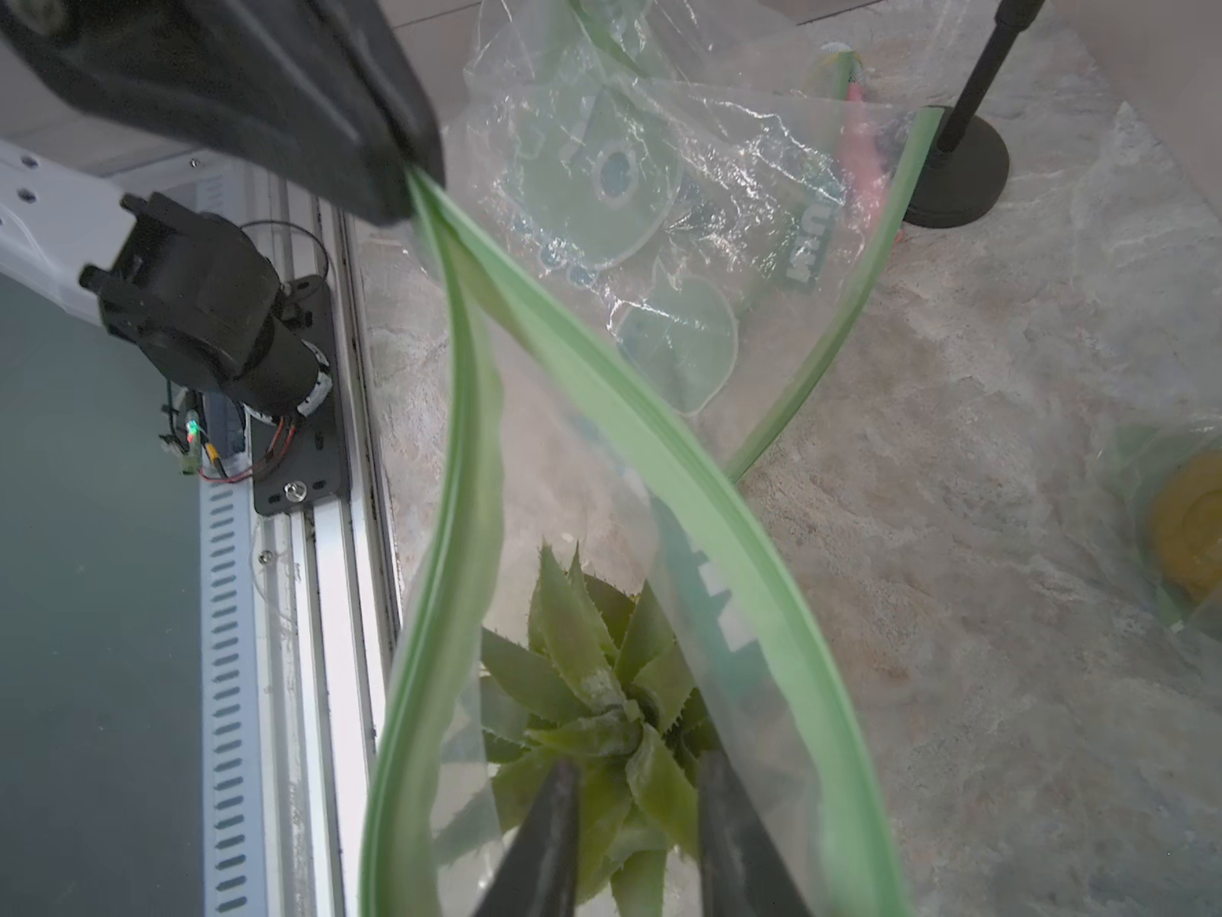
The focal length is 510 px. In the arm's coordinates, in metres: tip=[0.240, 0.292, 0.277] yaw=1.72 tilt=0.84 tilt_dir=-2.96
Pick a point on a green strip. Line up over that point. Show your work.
Green strip: at (916, 144)
Spot straight below the gripper: (652, 725)
Offset right in the image ≈ 0.152 m
Offset up in the image ≈ 0.294 m
Image right, in the arm's axes = (cos(yaw), sin(yaw)) = (cos(1.72), sin(1.72)) = (-0.149, 0.989)
Image up, in the arm's axes = (-sin(yaw), cos(yaw)) = (-0.989, -0.149)
Move = offset right × image right + offset up × image up = 0.152 × (-0.149, 0.989) + 0.294 × (-0.989, -0.149) = (-0.313, 0.107) m
Target = tip + move = (0.240, 0.292) + (-0.313, 0.107) = (-0.073, 0.399) m
Length of the move = √((-0.313)² + 0.107²) = 0.331 m
Already lined up (within 0.02 m)? 0.331 ≥ 0.02, so no
